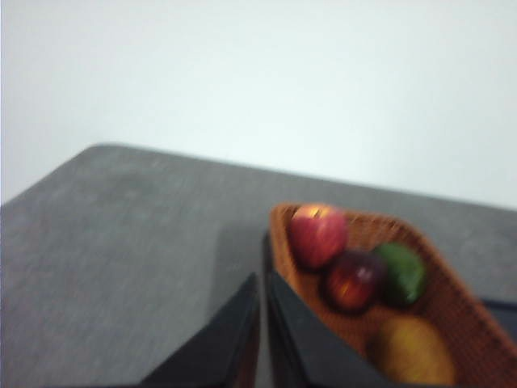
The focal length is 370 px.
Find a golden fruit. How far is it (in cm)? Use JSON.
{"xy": [410, 352], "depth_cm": 27.8}
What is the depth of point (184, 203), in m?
0.554
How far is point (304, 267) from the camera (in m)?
0.422
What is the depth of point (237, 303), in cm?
9.9
